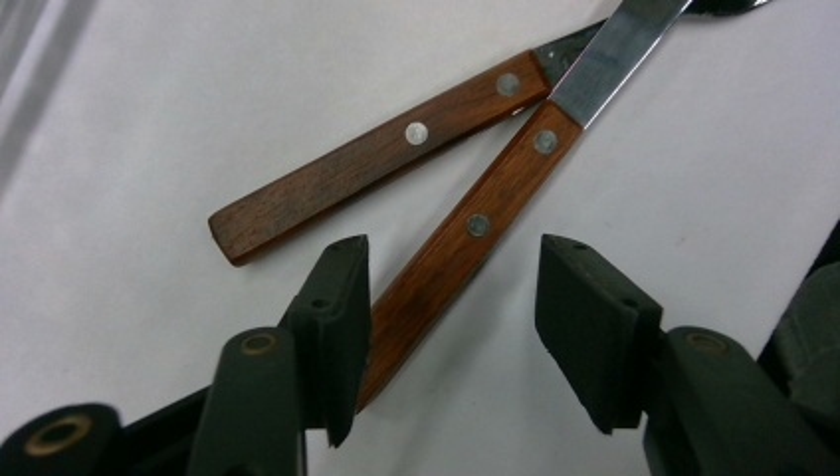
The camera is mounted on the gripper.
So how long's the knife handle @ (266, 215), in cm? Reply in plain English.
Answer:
It measures roughly 9.9 cm.
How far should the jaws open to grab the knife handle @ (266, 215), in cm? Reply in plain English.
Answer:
Around 1.3 cm across.
